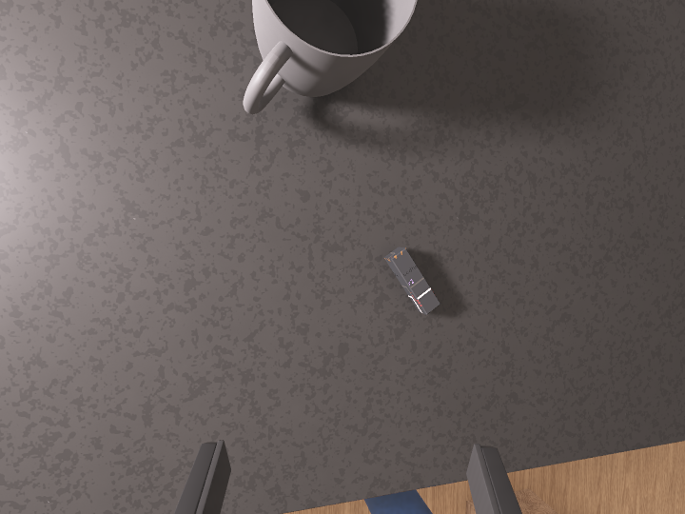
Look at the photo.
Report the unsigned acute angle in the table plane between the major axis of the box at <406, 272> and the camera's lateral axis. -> ~56°
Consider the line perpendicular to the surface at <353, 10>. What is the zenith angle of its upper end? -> ~80°
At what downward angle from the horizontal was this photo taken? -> ~75°
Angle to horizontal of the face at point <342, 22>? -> ~1°
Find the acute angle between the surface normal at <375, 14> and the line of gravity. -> ~84°
